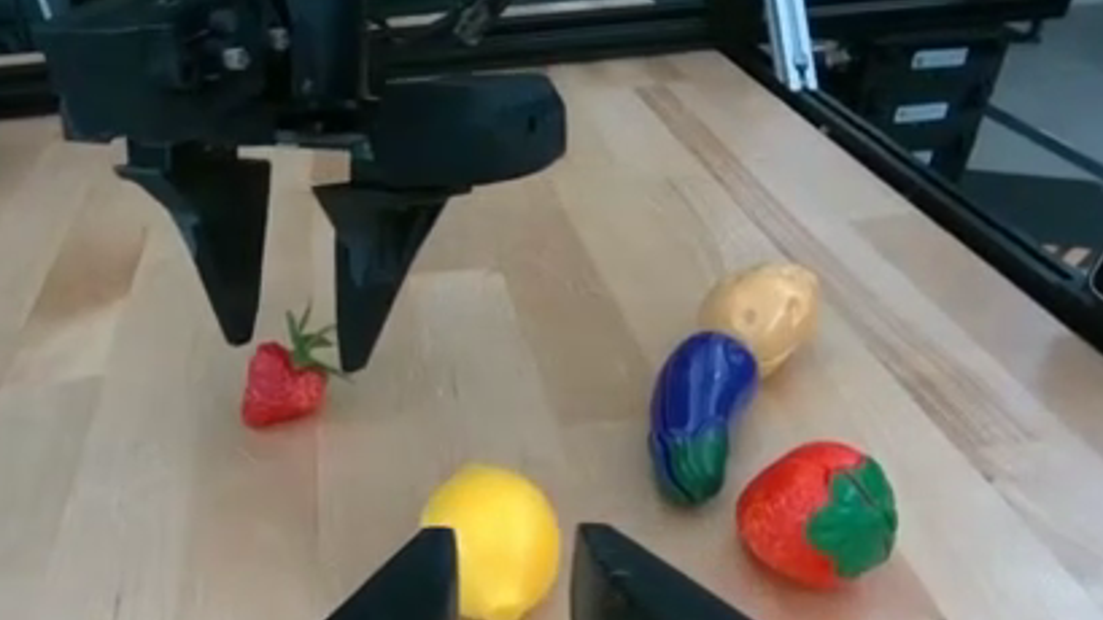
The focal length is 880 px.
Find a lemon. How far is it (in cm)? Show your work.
Pixel: (492, 505)
Edge pixels: (466, 468), (529, 611)
Size in pixels = sqrt((529 - 466)**2 + (611 - 468)**2) = 156 px
Actual size ~ 4.7 cm
Depth = focal length * actual size / size in pixels = 880 * 4.7 / 156 = 26.5 cm
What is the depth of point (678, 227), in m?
0.461
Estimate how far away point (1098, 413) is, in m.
0.329
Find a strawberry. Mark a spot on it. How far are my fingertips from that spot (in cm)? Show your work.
Where the fingertips would meet: at (518, 571), depth ~ 11.0 cm
Strawberry: at (287, 370), depth ~ 34.3 cm
Forward = object depth - fingertip depth = 34.3 - 11.0 = 23.3 cm
Right of the fingertips ~ -6.9 cm
Down from the fingertips ~ -3.8 cm
Straight-line distance = sqrt(forward**2 + right**2 + down**2) = sqrt(23.3**2 + (-6.9)**2 + (-3.8)**2) = 24.6 cm
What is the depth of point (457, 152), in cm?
25.9
